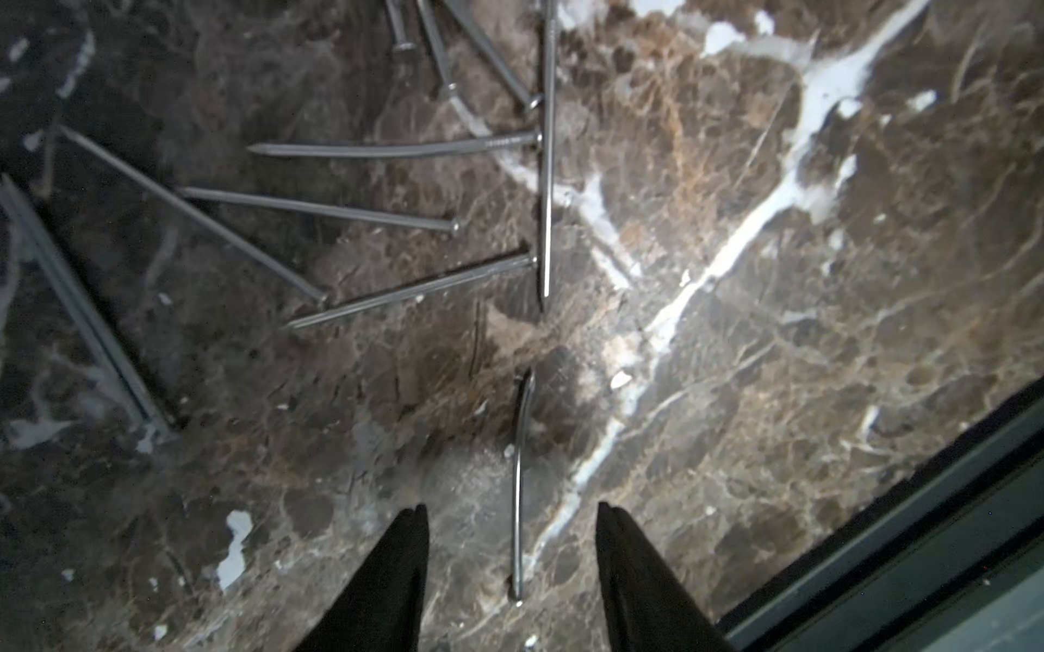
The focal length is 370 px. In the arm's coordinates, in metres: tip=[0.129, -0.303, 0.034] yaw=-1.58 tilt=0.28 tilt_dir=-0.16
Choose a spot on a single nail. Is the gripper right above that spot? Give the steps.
Single nail: pixel (517, 496)
Where the gripper would land: (510, 472)
Offset right in the image ≈ 0.002 m
Offset up in the image ≈ -0.008 m
Image right, in the arm's axes = (cos(yaw), sin(yaw)) = (cos(-1.58), sin(-1.58)) = (-0.009, -1.000)
Image up, in the arm's axes = (-sin(yaw), cos(yaw)) = (1.000, -0.009)
Move = offset right · image right + offset up · image up = 0.002 · (-0.009, -1.000) + (-0.008) · (1.000, -0.009) = (-0.008, -0.002) m
Goal = tip + move = (0.129, -0.303) + (-0.008, -0.002) = (0.121, -0.305) m
Distance to move = √((-0.008)² + (-0.002)²) = 0.008 m
Lined up (within 0.02 m)? 0.008 < 0.02, so yes
